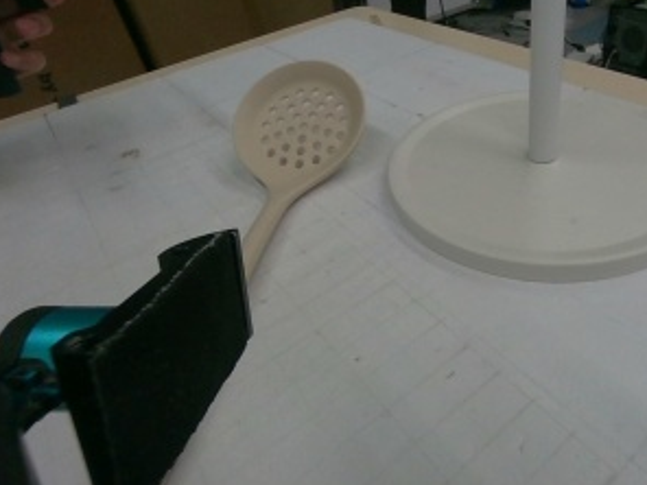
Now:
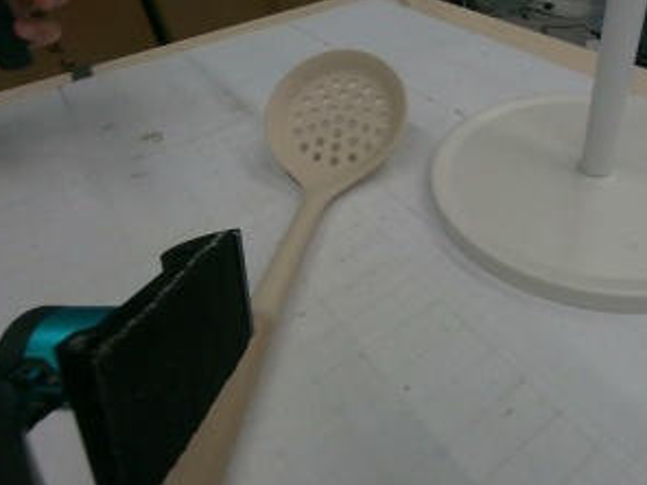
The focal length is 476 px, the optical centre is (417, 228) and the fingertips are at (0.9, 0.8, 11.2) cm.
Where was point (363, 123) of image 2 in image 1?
[326, 128]
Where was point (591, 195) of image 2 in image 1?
[537, 179]
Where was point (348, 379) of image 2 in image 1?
[304, 354]
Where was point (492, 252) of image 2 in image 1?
[442, 234]
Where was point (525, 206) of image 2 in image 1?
[475, 193]
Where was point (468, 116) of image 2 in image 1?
[427, 117]
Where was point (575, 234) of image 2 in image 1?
[521, 215]
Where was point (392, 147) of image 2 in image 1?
[351, 148]
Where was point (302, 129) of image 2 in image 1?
[269, 137]
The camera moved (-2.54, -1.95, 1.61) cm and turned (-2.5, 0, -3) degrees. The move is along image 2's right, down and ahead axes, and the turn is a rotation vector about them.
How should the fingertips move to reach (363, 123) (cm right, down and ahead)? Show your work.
Match in image 1: (326, 128)
Lens distortion: small
Corrected for the turn = (326, 128) rotated by (2.5, 0, 3) degrees = (331, 101)
Shift in x = 331 - 363 = -32 px
Pixels from centre = 331 - 417 = -86 px
Depth = (focal length * move right - pixels from centre * move ahead) / shift = (476 * (-2.54) - (-86) * 1.61) / (-32) = (-1209.04 - (-138.46)) / (-32) = -1070.58 / (-32) = 33.5 cm
Right of the camera = (x - centre x) * depth / focal length = (363 - 417) * 33.5 / 476 = -3.8 cm
Down from the camera = (y - centre y) * depth / focal length = (123 - 228) * 33.5 / 476 = -7.4 cm
From the fingertips = (right, down, depth) - fingertips = (-3.8, -7.4, 33.5) - (0.9, 0.8, 11.2) = (-4.7, -8.2, 22.3) cm
Between the fingers? no
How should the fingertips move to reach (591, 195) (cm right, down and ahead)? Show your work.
Match in image 1: (537, 179)
Lens distortion: small
Corrected for the turn = (537, 179) rotated by (2.5, 0, 3) degrees = (541, 164)
Shift in x = 541 - 591 = -50 px
Pixels from centre = 541 - 417 = 124 px
Depth = (focal length * move right - pixels from centre * move ahead) / shift = (476 * (-2.54) - 124 * 1.61) / (-50) = (-1209.04 - 199.64) / (-50) = -1408.68 / (-50) = 28.2 cm
Right of the camera = (x - centre x) * depth / focal length = (591 - 417) * 28.2 / 476 = 10.3 cm
Down from the camera = (y - centre y) * depth / focal length = (195 - 228) * 28.2 / 476 = -2.0 cm
From the fingertips = (right, down, depth) - fingertips = (10.3, -2.0, 28.2) - (0.9, 0.8, 11.2) = (9.4, -2.8, 17.0) cm
Between the fingers? no
